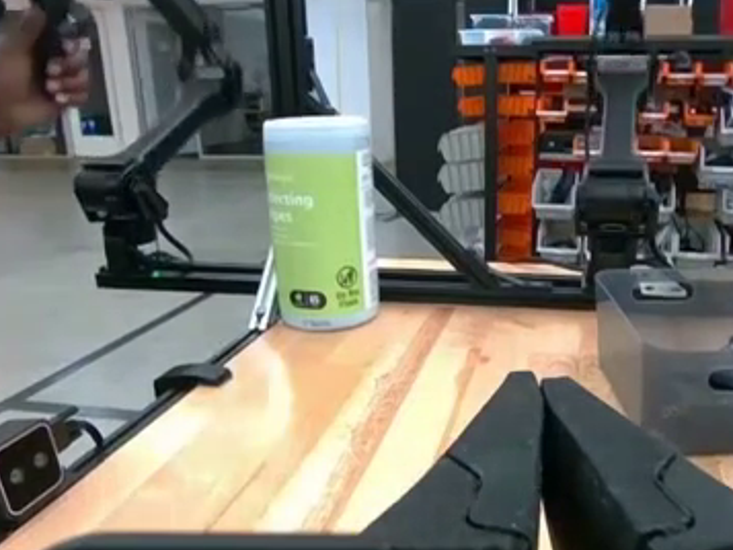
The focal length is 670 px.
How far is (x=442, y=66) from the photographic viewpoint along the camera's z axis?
4258mm

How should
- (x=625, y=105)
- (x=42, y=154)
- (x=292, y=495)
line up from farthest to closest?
(x=42, y=154), (x=625, y=105), (x=292, y=495)

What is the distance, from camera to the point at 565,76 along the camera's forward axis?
236.8cm

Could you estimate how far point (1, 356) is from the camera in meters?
2.884

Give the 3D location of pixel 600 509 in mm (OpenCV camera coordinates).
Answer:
(24, 24, 65)

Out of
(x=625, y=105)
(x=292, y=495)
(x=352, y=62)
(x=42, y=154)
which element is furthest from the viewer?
(x=42, y=154)

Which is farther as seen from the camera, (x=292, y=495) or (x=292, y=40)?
(x=292, y=40)

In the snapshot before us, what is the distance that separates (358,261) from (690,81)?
6.032 ft

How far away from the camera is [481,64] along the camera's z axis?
2549 mm

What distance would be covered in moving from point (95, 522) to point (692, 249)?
2.255 metres

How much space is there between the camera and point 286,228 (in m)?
0.684

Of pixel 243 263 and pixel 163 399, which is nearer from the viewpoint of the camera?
pixel 163 399

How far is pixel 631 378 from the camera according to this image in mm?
465

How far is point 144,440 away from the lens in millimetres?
510

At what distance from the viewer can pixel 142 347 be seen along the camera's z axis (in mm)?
2883

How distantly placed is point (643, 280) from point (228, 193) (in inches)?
155.59

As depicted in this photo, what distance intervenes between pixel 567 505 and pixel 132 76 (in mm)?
5309

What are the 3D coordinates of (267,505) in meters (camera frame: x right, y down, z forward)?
(-0.059, 0.142, 0.422)

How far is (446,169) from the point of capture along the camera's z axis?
265.5cm

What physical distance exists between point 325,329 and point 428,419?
0.216 m

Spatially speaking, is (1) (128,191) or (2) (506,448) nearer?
(2) (506,448)

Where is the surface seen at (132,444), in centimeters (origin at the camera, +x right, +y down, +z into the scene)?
(-16.5, 12.2, 50.8)
